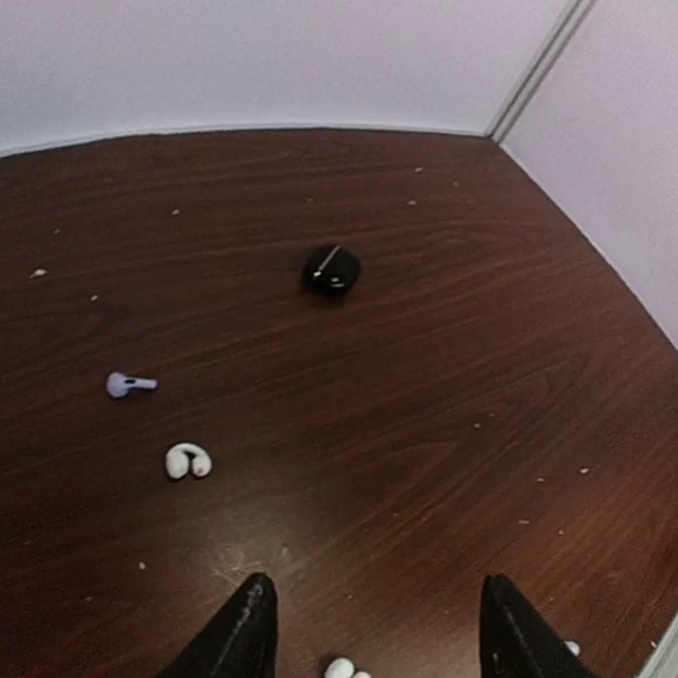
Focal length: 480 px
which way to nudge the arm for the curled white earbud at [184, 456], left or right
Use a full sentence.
With respect to the fingers, the curled white earbud at [184, 456] is located on the left.
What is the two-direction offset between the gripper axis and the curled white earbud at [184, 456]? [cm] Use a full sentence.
To center the curled white earbud at [184, 456] on the tool axis, the gripper moves 12.1 cm to the left and 9.0 cm down.
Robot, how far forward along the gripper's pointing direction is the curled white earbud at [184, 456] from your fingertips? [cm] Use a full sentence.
The remaining forward travel before the fingers are even with the curled white earbud at [184, 456] is 16.3 cm.
